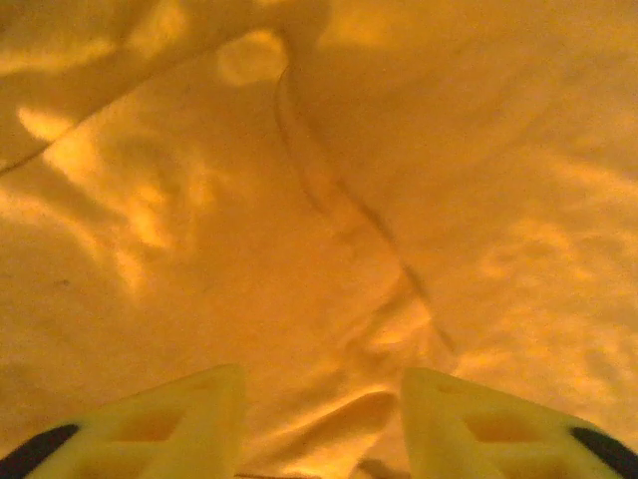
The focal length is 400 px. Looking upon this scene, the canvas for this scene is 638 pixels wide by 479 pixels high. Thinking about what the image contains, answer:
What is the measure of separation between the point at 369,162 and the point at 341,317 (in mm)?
64

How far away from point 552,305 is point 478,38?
13.0 cm

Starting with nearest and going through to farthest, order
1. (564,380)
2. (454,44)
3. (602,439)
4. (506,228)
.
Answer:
(602,439) < (454,44) < (506,228) < (564,380)

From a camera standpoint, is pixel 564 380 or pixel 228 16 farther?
pixel 564 380

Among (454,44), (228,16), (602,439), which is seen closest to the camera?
(602,439)

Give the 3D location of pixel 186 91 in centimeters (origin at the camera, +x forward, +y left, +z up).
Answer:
(13.1, 4.4, 5.0)

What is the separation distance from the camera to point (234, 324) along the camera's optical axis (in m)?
0.151

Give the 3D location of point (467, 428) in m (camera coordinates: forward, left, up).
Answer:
(0.069, -0.026, -0.033)

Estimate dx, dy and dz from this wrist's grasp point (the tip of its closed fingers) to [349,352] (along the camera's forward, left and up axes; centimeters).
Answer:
(7.4, -1.2, -1.3)

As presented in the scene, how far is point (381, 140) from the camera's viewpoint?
0.157 m

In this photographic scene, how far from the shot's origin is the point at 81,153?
0.127 meters

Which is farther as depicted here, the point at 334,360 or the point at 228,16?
the point at 334,360

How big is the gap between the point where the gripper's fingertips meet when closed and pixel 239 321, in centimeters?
6.6

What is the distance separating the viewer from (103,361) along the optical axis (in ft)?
0.463

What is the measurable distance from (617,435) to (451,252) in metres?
0.163

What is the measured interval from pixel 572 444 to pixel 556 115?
0.162 meters

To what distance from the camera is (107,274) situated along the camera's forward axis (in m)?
0.134

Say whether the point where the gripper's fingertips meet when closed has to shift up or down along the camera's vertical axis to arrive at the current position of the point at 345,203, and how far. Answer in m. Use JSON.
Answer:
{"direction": "up", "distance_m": 0.050}

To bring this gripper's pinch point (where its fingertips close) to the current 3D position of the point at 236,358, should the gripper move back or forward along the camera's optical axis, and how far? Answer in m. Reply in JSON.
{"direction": "forward", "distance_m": 0.060}

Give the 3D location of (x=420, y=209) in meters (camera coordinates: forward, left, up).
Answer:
(0.167, -0.044, 0.014)

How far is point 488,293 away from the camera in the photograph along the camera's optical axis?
18.3 cm

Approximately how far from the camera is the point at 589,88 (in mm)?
180

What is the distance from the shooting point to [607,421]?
0.220m

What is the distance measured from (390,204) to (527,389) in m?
0.125

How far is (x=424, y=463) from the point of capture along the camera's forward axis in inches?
2.94

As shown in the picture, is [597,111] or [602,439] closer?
[602,439]

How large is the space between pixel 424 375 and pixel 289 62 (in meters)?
0.113
